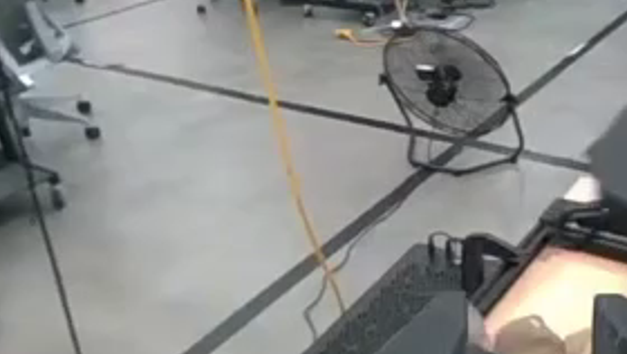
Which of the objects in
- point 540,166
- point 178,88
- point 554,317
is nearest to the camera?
point 554,317

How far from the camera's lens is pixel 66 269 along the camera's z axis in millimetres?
2648

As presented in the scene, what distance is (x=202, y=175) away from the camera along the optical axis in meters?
3.170

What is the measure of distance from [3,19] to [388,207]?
174.4 centimetres

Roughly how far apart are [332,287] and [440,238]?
0.962 meters

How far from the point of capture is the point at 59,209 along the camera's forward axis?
306.6 centimetres

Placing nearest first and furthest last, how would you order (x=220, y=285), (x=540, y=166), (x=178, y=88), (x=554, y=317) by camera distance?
(x=554, y=317), (x=220, y=285), (x=540, y=166), (x=178, y=88)

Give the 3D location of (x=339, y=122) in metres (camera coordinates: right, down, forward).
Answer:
(0.134, -0.259, 3.486)

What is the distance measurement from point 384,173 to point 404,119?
0.544 metres

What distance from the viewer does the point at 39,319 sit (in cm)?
241.2

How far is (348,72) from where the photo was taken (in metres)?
4.060

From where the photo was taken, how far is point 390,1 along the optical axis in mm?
4934

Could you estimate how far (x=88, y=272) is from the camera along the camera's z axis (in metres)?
2.612

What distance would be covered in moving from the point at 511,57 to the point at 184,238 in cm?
222.8

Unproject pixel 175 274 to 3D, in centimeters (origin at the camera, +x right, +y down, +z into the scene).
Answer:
(-44.2, 32.5, 253.1)

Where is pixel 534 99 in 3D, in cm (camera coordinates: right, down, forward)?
(108.5, -38.2, 345.5)

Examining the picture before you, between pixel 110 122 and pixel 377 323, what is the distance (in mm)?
2855

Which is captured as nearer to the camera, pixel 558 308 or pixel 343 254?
pixel 558 308

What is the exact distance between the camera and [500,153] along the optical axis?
299.1 centimetres

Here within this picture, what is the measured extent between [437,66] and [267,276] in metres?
1.055

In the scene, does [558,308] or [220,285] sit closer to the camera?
[558,308]

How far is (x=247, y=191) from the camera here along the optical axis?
117.87 inches
